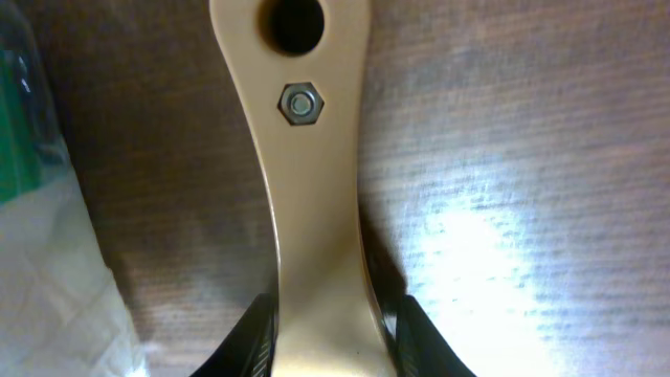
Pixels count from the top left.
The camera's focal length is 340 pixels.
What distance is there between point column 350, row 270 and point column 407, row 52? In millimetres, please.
~49 mm

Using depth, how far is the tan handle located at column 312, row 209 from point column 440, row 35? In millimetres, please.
~45 mm

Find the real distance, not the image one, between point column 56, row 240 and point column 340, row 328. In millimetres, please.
~64 mm

